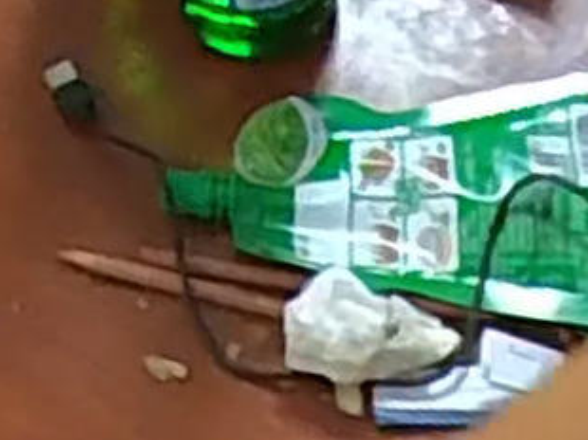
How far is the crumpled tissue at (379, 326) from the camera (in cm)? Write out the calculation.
Edge pixels: (282, 333), (458, 334)
True size ≈ 6.3 cm
Size in pixels = √((458 - 282)² + (334 - 333)²) = 176 px
Focal length ≈ 1450 px
Depth = focal length · true size / size in pixels = 1450 · 6.3 / 176 = 51.9 cm
